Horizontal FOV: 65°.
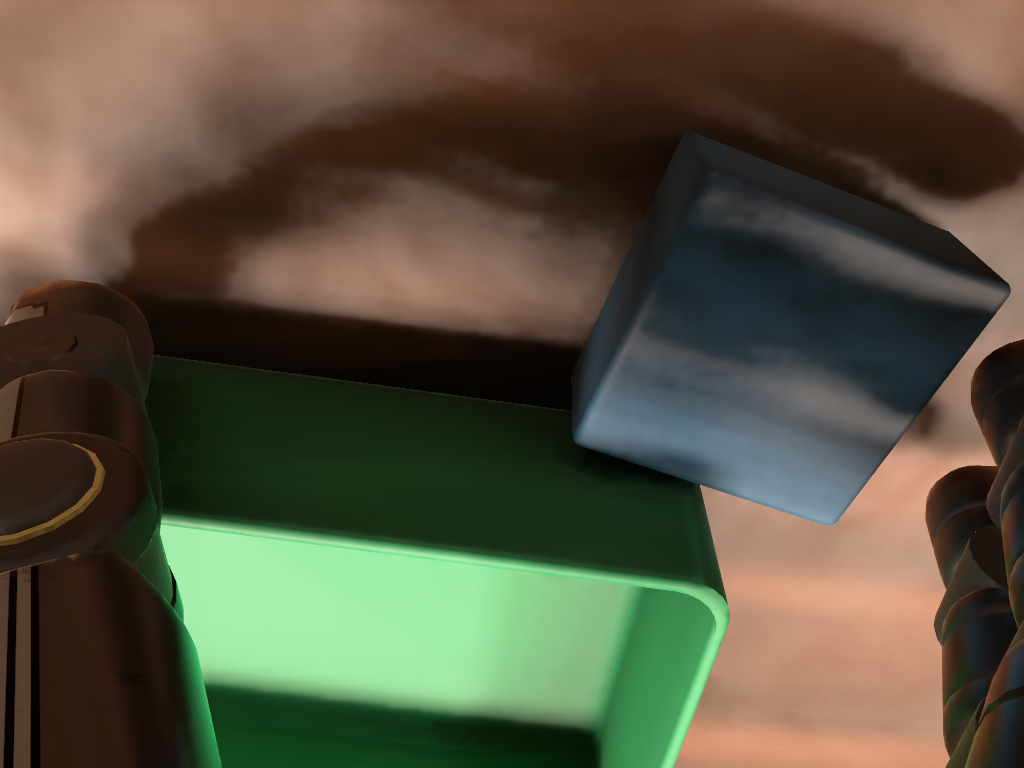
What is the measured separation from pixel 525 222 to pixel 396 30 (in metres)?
0.044

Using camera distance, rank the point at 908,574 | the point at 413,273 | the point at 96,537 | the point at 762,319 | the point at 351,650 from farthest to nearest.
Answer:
the point at 351,650
the point at 908,574
the point at 413,273
the point at 762,319
the point at 96,537

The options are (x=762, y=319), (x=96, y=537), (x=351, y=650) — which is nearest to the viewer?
(x=96, y=537)

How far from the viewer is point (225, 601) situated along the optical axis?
22.7 centimetres

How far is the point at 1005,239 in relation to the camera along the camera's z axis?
164mm

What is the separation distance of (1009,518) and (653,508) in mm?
61

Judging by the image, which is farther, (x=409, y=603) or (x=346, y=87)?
(x=409, y=603)

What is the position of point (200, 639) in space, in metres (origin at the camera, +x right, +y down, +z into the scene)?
(-0.091, 0.075, 0.236)

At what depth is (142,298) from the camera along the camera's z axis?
18.1 centimetres

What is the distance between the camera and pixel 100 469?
10.2 cm

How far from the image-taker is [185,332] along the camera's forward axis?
186mm

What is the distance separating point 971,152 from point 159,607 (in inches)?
6.29

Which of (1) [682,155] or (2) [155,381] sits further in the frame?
(2) [155,381]

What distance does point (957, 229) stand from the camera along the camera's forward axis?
0.164 m

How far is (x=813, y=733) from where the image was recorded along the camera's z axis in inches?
9.79

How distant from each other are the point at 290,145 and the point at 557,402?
81 millimetres

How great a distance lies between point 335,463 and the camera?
16.0 centimetres

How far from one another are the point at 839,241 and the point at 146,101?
5.23 inches

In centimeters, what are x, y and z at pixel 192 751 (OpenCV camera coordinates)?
(-3.1, 3.6, 7.8)

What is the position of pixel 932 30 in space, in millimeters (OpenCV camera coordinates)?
(75, -63, 145)

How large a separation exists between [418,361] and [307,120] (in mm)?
57

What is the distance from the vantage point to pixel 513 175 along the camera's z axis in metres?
0.163

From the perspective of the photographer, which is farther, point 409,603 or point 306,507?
point 409,603
